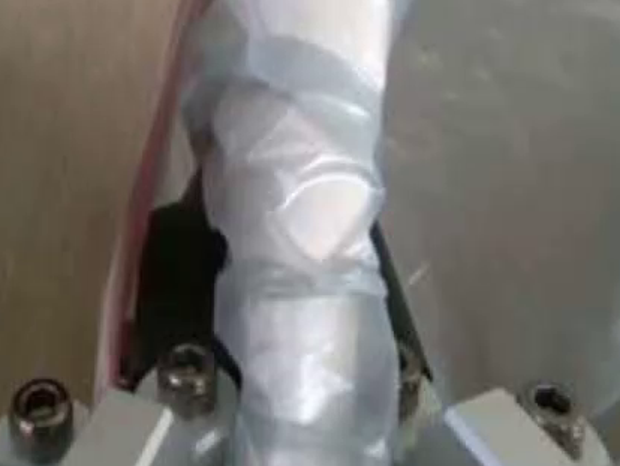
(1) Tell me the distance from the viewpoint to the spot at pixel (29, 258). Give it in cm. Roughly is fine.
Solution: approx. 35 cm
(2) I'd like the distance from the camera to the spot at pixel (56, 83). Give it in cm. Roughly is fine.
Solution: approx. 37 cm
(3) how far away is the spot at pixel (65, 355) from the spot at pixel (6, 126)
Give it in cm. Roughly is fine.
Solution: approx. 9 cm
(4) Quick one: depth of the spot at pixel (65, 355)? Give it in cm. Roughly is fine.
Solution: approx. 36 cm
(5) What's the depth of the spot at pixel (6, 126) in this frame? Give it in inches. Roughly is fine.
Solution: approx. 14 in
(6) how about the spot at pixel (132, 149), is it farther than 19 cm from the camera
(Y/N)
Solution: Y
